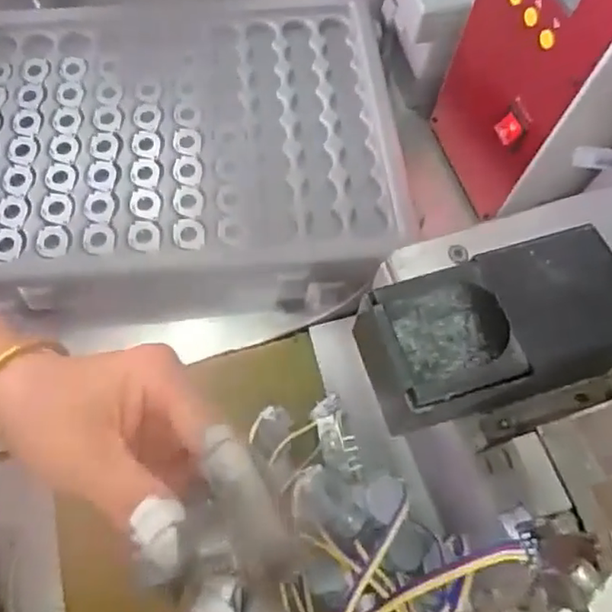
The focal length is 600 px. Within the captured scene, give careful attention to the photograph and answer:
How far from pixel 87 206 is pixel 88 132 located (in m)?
0.07

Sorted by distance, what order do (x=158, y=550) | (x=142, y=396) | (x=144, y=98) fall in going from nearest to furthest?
(x=158, y=550), (x=142, y=396), (x=144, y=98)

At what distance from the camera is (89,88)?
0.51 metres

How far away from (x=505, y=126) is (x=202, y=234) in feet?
0.79

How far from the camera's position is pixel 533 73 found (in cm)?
38.7

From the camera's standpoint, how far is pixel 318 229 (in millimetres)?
474

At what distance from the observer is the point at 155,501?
221 mm

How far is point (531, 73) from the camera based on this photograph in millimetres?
388

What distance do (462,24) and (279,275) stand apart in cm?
24.3

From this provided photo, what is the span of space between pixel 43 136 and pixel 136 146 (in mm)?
84

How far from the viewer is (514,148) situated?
0.44 m

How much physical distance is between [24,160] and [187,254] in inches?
6.69

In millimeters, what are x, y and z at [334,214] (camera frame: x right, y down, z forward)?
(22, -76, 484)

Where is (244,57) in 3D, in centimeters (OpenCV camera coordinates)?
(-6.0, -23.9, 54.1)

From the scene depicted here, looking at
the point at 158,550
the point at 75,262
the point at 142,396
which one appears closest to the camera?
the point at 158,550

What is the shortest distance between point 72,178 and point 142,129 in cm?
7.3

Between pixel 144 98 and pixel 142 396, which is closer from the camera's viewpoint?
pixel 142 396

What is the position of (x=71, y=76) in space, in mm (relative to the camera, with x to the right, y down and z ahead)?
(-219, -212, 510)

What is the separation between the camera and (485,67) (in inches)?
17.69

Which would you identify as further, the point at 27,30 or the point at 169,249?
the point at 27,30

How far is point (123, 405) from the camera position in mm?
239

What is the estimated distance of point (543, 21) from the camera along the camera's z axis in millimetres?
359

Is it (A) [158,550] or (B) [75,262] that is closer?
(A) [158,550]
